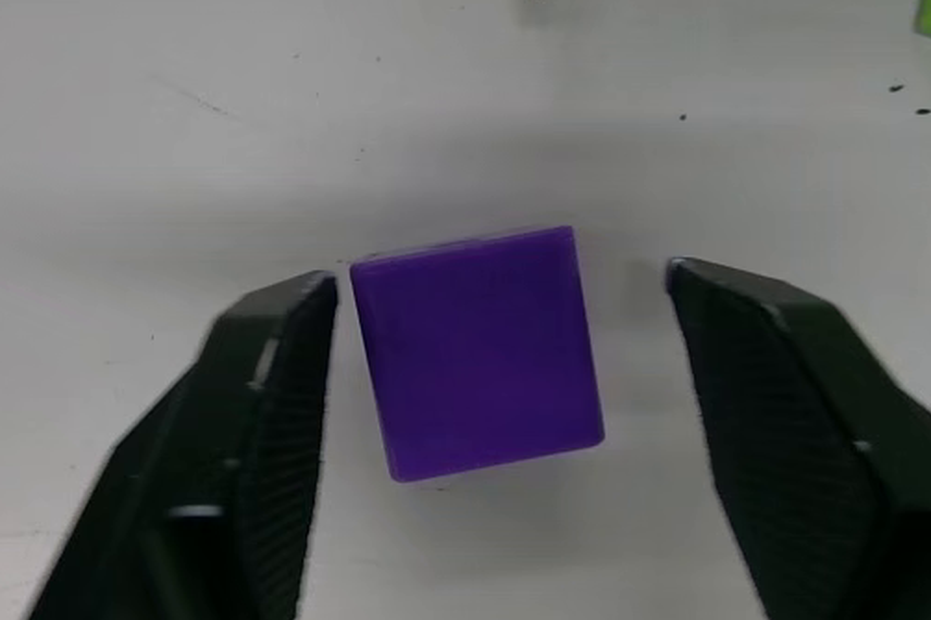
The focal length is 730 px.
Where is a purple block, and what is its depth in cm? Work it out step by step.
Pixel: (474, 324)
Opposite edges: (459, 242), (501, 462)
Size in pixels = √((501 - 459)² + (462 - 242)²) = 224 px
True size ≈ 3.0 cm
Depth = focal length × true size / size in pixels = 730 × 3.0 / 224 = 9.8 cm
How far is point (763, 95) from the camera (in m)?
0.116
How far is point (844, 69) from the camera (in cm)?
11.8
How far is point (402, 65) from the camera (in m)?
0.113
